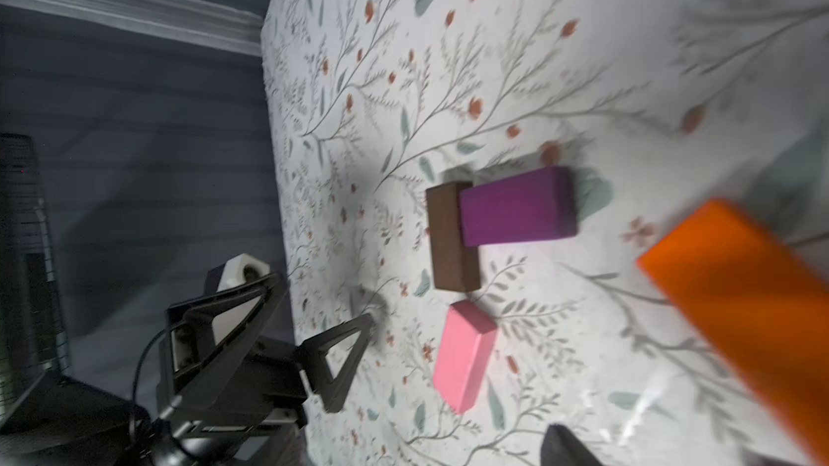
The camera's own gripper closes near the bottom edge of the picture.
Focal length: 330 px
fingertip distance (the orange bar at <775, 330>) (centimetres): 9.8
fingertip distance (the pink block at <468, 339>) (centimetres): 9.9
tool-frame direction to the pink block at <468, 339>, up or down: down
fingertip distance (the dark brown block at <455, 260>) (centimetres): 11.1
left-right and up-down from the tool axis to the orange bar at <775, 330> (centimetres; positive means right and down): [9.3, -3.1]
